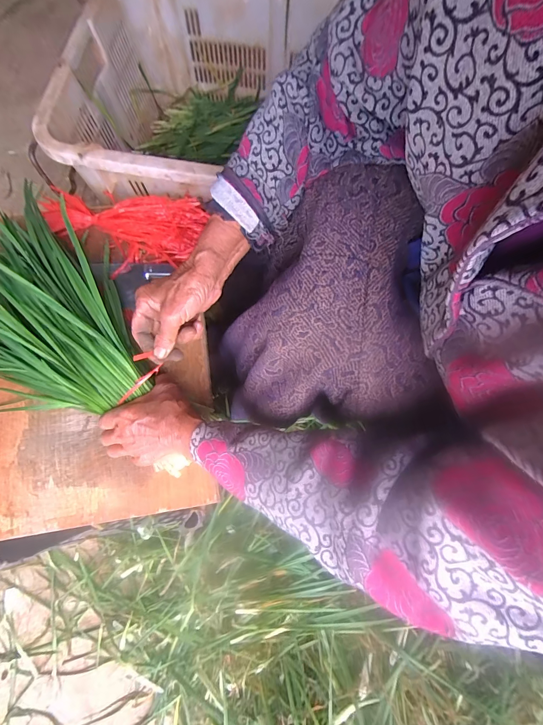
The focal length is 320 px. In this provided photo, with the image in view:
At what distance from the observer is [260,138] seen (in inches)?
12.88

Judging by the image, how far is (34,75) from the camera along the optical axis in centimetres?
102.5

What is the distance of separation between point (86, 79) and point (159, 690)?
1.19 m

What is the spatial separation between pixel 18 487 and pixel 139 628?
402mm

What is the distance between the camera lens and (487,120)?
17.2cm

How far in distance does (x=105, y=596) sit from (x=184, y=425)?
21.85 inches

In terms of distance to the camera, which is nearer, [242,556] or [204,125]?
[242,556]

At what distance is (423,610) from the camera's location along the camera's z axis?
230 millimetres

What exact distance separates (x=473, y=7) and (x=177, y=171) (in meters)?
0.44

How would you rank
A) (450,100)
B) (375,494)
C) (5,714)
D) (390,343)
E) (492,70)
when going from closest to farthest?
(492,70) → (450,100) → (375,494) → (390,343) → (5,714)

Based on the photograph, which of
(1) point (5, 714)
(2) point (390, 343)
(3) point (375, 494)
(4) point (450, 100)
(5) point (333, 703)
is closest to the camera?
(4) point (450, 100)

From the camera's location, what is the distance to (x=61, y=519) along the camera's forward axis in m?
0.44

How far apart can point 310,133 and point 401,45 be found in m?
0.10

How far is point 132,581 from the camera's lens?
0.66 m

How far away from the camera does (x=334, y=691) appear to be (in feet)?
1.45

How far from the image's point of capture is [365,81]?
0.26 m

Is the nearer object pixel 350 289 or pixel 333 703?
pixel 350 289

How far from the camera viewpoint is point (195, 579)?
1.865ft

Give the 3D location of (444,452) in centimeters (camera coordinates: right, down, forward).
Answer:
(12.8, 6.7, 24.0)

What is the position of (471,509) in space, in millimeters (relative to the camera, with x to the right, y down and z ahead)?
(113, 83, 182)

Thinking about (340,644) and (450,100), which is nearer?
(450,100)

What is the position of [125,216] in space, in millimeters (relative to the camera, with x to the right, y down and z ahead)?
(-239, -239, 529)

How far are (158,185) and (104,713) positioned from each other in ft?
3.25
